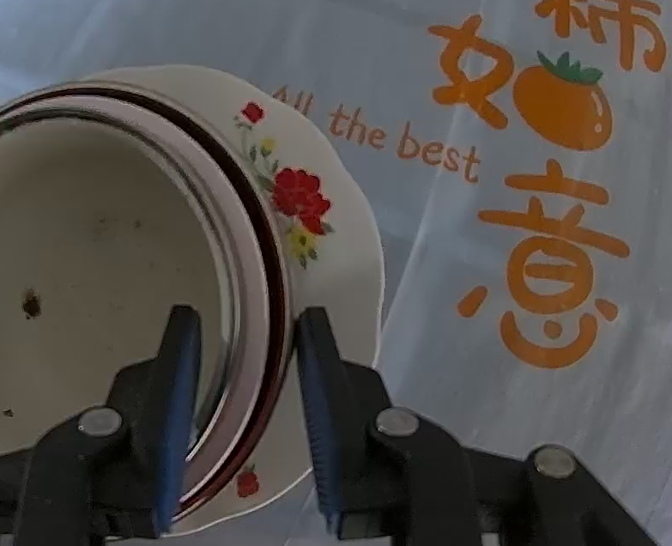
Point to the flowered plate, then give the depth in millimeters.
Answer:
[328, 239], 185 millimeters

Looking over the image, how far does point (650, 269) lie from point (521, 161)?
85 mm

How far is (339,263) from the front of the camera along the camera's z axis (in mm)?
183

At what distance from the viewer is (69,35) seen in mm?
236

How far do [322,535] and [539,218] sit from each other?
0.16 meters

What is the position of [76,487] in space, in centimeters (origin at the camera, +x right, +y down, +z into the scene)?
(-3.4, 3.2, 6.3)

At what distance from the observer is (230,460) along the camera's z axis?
0.12 meters

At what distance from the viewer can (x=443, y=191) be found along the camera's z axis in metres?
0.23

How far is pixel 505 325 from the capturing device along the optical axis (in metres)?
0.22

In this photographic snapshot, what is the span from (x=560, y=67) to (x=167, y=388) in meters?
0.24

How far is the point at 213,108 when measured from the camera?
0.19 m

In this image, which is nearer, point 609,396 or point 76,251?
point 76,251

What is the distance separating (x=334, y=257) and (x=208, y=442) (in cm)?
8.7

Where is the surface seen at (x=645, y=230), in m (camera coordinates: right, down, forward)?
(0.154, -0.014, 0.226)

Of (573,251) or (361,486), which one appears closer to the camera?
(361,486)

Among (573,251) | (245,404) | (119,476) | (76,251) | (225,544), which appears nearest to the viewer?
(119,476)

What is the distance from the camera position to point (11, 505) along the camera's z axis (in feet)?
0.21

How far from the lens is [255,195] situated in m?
0.12
